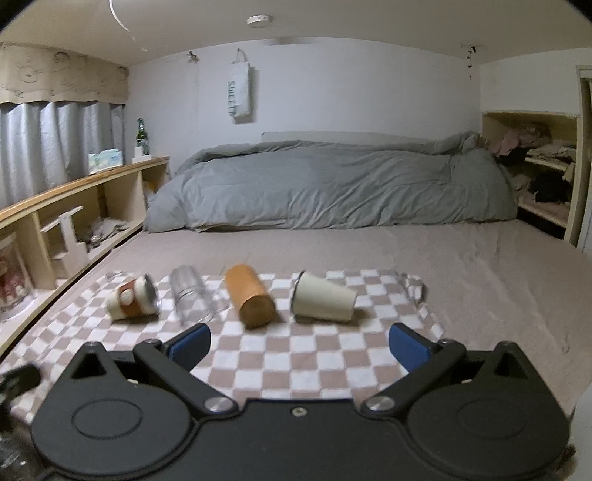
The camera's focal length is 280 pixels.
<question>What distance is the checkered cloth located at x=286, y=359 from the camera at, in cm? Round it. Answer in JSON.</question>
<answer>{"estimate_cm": 39}</answer>
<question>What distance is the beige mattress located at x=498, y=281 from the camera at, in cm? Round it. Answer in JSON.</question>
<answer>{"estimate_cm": 68}</answer>
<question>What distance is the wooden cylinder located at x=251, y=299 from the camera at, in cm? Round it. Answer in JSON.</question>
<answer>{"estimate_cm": 44}</answer>
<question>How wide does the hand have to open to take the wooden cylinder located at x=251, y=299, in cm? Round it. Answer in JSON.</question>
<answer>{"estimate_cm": 6}</answer>
